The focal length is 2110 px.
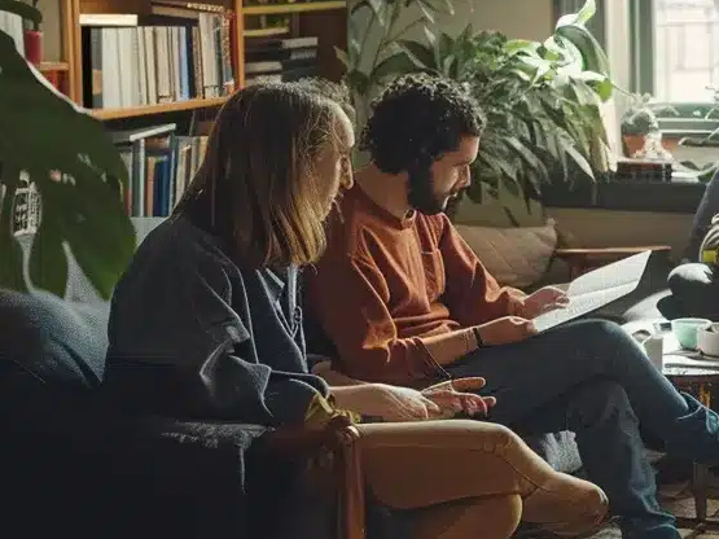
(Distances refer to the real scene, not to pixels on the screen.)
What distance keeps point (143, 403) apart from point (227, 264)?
253 mm

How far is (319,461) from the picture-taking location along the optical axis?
3308 millimetres

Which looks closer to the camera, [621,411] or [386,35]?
[621,411]

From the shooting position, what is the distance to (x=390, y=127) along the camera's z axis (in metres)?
3.97

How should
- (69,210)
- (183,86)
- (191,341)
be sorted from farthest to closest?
(183,86), (191,341), (69,210)

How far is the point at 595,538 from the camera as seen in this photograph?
445 centimetres

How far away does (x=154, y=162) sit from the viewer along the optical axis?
530 cm

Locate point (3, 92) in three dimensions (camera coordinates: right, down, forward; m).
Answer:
(-0.39, -0.20, 2.41)

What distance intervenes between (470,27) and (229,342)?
2.87 meters

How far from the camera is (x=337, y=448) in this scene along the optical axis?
10.7 ft

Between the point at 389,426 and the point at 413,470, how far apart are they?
0.08m

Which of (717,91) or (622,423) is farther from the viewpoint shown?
(717,91)

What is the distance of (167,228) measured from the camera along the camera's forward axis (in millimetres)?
3454

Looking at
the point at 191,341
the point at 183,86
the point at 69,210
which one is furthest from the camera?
the point at 183,86

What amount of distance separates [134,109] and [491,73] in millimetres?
1064

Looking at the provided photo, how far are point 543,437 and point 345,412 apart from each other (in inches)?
29.7

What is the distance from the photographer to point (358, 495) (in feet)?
10.7

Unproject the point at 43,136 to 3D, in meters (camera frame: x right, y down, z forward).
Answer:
(-0.34, -0.15, 2.40)

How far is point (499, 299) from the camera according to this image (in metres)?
4.26

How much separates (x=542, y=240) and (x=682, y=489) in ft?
3.62

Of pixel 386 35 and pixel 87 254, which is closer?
pixel 87 254

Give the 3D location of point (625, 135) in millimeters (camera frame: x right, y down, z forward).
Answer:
(762, -387, 6063)

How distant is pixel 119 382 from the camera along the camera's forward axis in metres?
3.42
